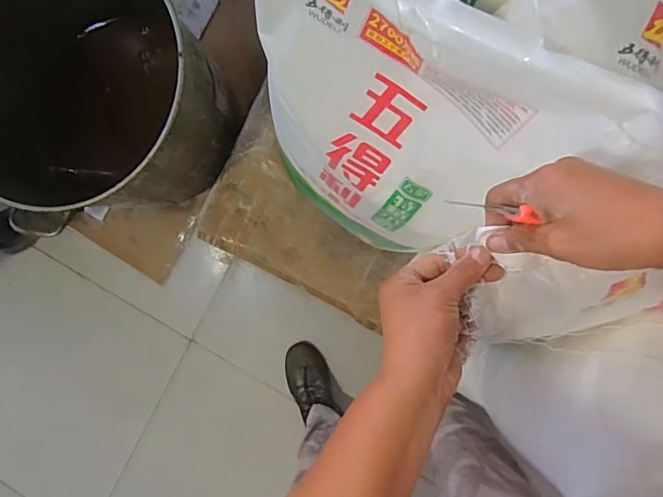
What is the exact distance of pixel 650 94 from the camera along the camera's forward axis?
0.399m

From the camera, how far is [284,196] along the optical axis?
1.037 m

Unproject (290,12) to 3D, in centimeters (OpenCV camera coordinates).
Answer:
(-4.7, -26.5, 52.2)

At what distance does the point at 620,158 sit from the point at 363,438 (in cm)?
32.3

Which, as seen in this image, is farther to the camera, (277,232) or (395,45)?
(277,232)

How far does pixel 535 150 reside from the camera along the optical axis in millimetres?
489

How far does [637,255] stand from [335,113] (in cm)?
38.9

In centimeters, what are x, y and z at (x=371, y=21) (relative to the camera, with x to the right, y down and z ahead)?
(4.1, -23.9, 49.8)

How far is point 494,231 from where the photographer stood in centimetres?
37.8

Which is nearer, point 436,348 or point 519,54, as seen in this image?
point 436,348

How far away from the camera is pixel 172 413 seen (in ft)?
4.195

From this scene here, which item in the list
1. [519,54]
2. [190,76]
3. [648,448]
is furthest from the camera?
[190,76]

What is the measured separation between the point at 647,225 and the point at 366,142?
14.43 inches

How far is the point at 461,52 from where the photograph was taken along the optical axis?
1.438 feet

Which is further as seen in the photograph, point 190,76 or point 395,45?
point 190,76

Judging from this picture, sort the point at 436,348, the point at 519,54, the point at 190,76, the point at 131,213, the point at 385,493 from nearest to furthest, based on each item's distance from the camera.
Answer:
the point at 385,493 < the point at 436,348 < the point at 519,54 < the point at 190,76 < the point at 131,213

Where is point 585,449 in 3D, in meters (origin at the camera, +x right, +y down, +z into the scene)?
(0.246, 0.196, 0.520)

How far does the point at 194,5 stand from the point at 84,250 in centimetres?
70.3

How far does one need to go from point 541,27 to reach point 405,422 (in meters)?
0.423

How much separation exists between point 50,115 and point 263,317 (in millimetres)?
684

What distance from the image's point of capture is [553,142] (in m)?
0.472

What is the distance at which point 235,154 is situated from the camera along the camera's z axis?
1.042 m

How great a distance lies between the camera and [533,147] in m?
0.489
